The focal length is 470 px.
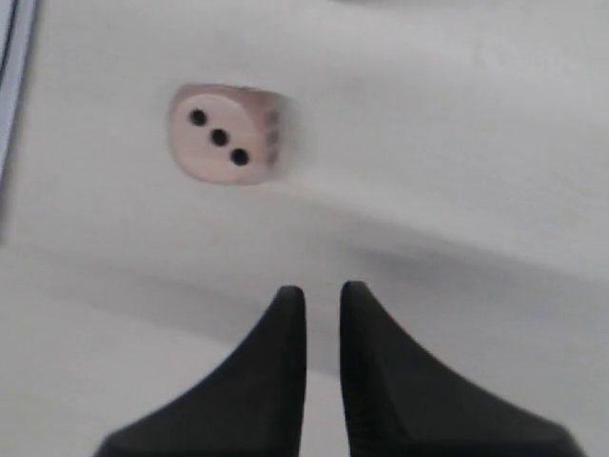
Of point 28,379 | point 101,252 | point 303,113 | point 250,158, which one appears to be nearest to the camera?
point 250,158

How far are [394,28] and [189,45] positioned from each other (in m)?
0.069

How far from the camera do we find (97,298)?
0.637 feet

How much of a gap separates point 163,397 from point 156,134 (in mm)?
114

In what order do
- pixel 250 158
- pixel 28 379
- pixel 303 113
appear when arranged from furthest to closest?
pixel 28 379 > pixel 303 113 > pixel 250 158

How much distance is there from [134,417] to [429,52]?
0.193 metres

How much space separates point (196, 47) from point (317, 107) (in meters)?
0.046

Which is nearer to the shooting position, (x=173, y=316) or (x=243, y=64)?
(x=243, y=64)

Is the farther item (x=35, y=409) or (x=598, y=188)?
(x=35, y=409)

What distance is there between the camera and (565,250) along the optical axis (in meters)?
0.167

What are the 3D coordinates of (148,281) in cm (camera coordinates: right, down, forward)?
(-6.2, 2.9, 18.9)

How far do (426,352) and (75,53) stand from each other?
155 mm

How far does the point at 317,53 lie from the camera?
0.519 ft

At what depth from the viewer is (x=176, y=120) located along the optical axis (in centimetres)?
14.2

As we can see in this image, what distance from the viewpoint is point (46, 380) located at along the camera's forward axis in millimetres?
209

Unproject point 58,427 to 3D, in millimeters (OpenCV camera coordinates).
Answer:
(-112, 100, 216)

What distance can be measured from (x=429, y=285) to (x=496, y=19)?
0.093 m

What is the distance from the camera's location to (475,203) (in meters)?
0.166

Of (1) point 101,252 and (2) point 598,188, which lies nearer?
(2) point 598,188

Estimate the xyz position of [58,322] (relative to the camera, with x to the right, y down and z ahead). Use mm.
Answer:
(-103, 48, 200)

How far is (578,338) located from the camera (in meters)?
0.175

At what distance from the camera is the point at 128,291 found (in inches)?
7.55

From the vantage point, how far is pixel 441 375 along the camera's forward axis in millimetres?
73
